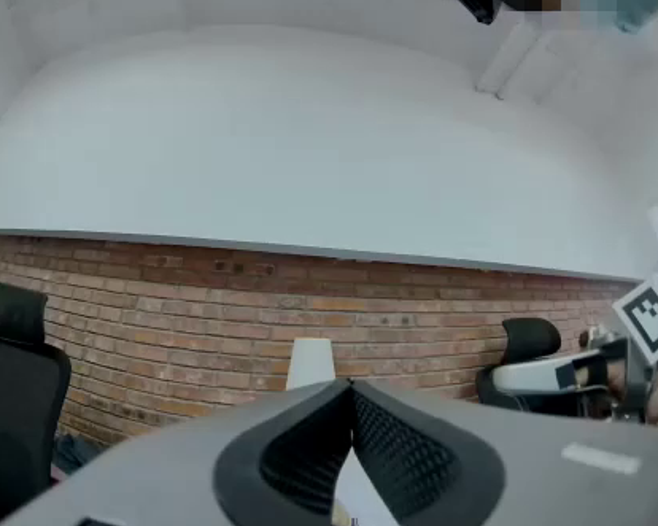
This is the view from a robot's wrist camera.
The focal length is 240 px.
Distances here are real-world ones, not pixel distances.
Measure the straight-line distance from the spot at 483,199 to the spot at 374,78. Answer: 91.1 cm
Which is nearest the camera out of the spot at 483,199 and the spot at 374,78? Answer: the spot at 483,199
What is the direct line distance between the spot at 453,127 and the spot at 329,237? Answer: 98.1 cm
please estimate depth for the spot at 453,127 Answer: 111.2 cm
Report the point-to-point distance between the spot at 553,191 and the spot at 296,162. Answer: 151.1 cm
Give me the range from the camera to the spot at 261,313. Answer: 85.3 cm
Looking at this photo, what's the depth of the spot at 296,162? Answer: 90.2 cm
